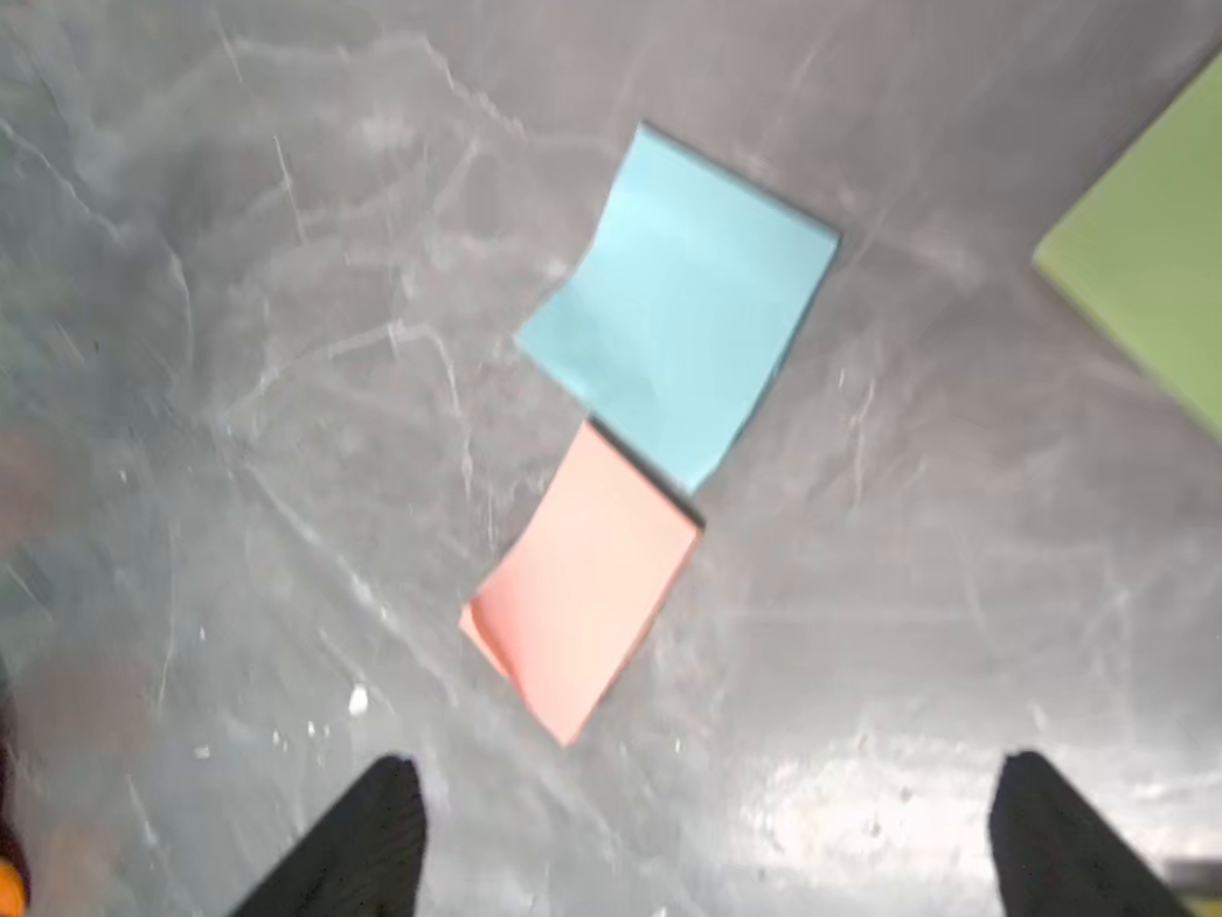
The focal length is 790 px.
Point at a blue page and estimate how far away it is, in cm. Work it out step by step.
Position in the image: (668, 326)
Edges: (604, 424), (747, 183)
Size in pixels = √((747 - 604)² + (424 - 183)²) = 280 px
Actual size ≈ 8.3 cm
Depth = focal length · actual size / size in pixels = 790 · 8.3 / 280 = 23.4 cm
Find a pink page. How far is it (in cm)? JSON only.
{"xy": [560, 613], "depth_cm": 26.0}
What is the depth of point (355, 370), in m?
0.321
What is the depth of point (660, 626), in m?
0.239
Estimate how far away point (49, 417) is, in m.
0.491
